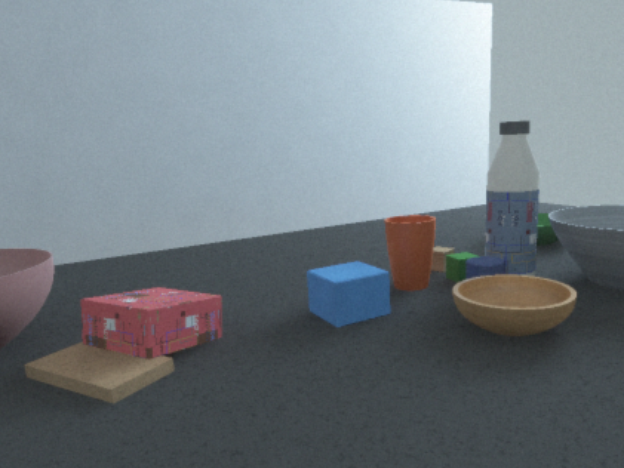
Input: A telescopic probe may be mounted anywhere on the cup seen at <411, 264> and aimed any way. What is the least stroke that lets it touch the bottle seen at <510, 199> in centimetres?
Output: 5.6 centimetres
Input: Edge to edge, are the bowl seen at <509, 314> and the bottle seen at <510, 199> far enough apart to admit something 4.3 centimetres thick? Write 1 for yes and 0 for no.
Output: 1
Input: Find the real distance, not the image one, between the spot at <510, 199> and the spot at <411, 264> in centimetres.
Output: 12.2 centimetres
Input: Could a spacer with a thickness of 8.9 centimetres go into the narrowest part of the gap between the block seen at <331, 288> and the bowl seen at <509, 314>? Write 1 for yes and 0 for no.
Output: 0
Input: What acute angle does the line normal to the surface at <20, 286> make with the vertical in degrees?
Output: 81 deg
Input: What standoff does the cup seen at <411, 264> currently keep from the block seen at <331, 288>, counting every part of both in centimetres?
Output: 4.9 centimetres
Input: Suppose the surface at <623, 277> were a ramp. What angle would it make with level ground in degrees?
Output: 51 deg
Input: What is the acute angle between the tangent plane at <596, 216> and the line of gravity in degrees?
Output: 26 deg
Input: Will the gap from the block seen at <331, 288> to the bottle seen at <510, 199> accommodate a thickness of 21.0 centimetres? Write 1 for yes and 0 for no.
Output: 0
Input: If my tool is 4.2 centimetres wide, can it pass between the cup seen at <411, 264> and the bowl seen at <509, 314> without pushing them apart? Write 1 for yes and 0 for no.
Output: 1
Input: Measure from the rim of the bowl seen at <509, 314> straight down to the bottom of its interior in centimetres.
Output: 3.0 centimetres
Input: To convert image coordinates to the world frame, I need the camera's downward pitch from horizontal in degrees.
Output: 10 deg
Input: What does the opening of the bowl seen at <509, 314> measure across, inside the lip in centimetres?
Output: 9.2 centimetres
